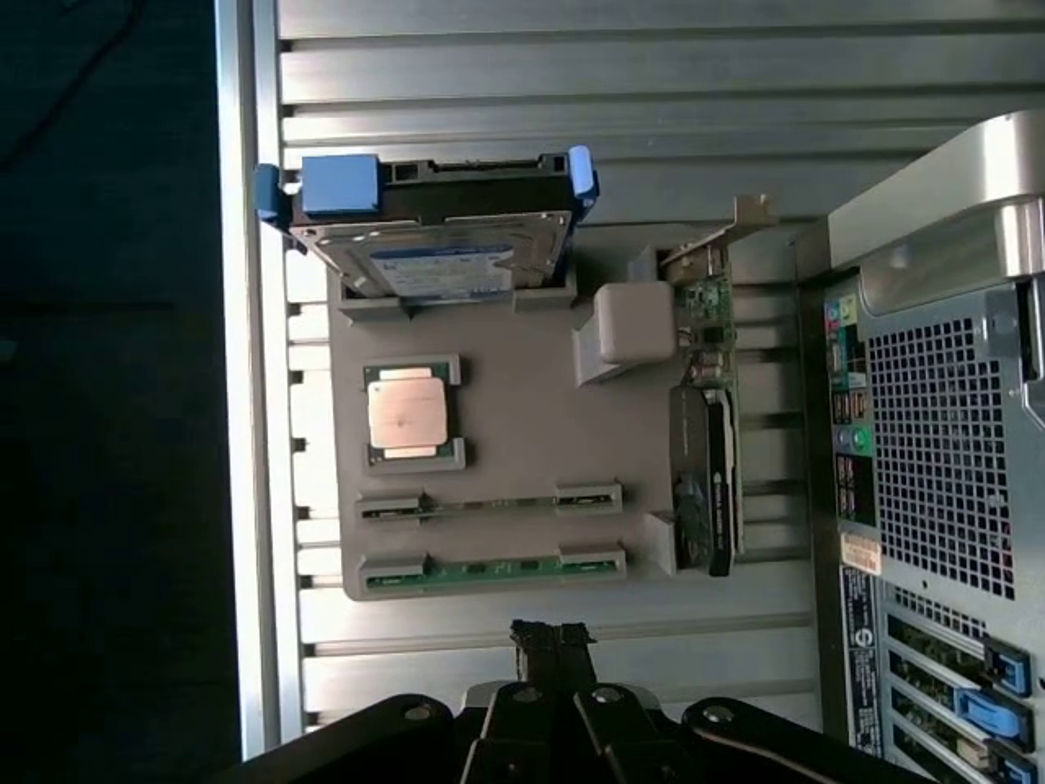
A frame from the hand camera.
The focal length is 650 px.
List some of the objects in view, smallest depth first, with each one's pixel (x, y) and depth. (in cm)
- hard drive: [422, 231], 23.5 cm
- silver computer case: [923, 294], 28.5 cm
- CPU processor: [410, 422], 35.6 cm

